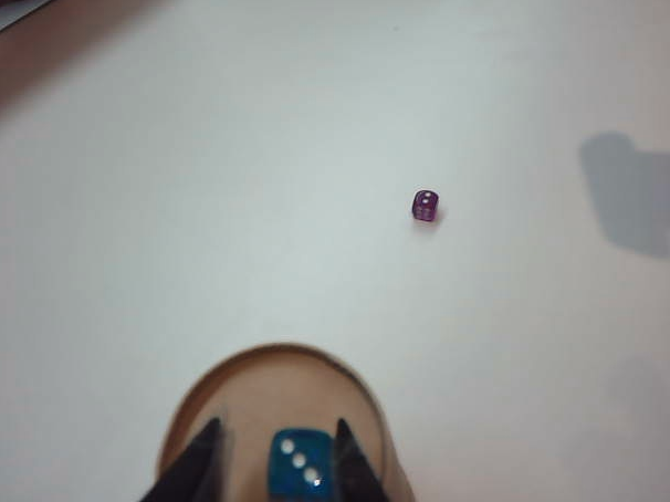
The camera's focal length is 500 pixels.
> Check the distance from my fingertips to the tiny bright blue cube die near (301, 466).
Roughly 1.4 centimetres.
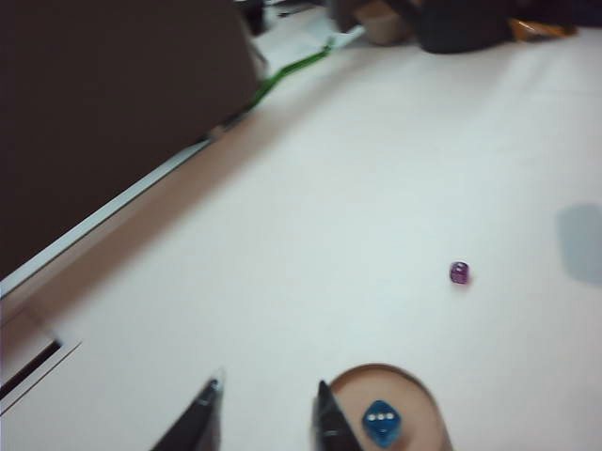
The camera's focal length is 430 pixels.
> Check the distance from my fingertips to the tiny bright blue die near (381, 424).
Roughly 8.6 centimetres.
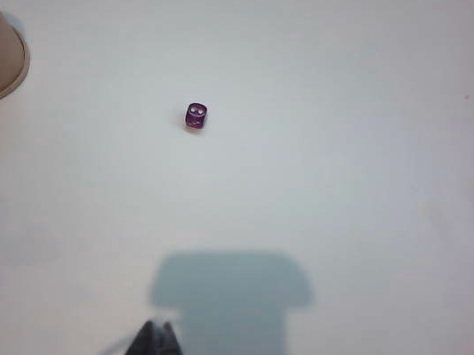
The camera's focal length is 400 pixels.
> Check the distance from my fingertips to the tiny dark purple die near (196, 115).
Roughly 17.3 centimetres.
